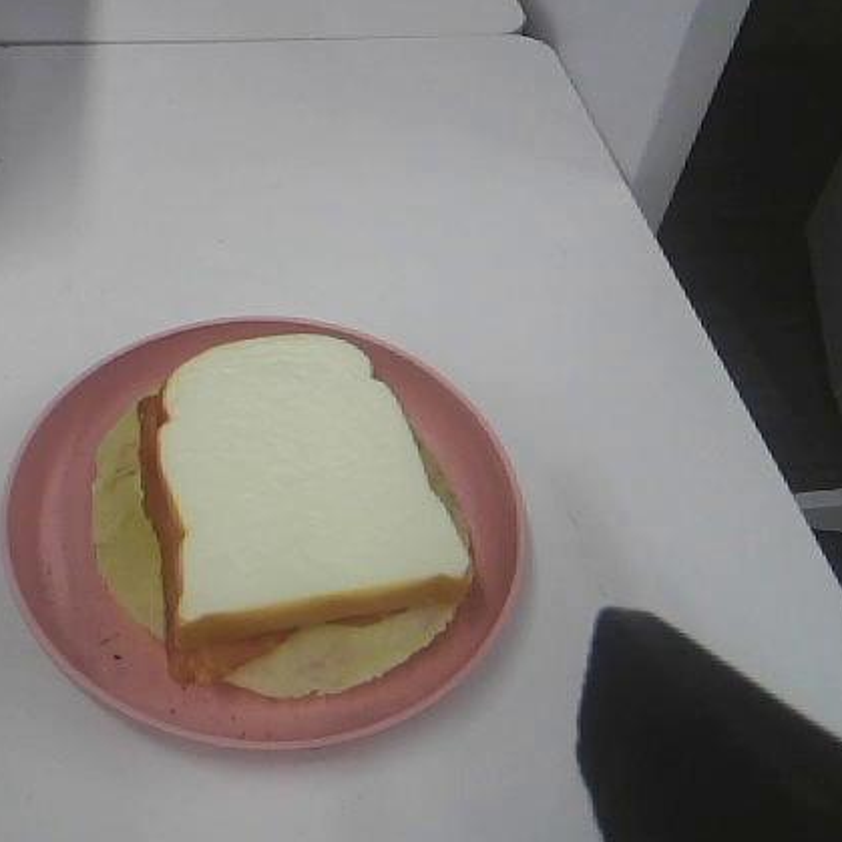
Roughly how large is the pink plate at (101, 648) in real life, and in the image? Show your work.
Real size ≈ 20.3 cm
Opposite edges: (7, 534), (525, 534)
Size in the image = 525 − 7 = 518 px
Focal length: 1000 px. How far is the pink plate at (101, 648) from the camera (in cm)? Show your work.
Distance from the camera = focal length × real size ÷ size in the image = 1000 × 20.3 ÷ 518 = 39.2 cm
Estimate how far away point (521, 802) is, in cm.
35.1
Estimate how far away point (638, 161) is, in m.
0.578
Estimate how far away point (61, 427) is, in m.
0.428
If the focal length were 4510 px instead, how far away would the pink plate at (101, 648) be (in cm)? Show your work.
Distance from the camera = focal length × real size ÷ size in the image = 4510 × 20.3 ÷ 518 = 176.7 cm
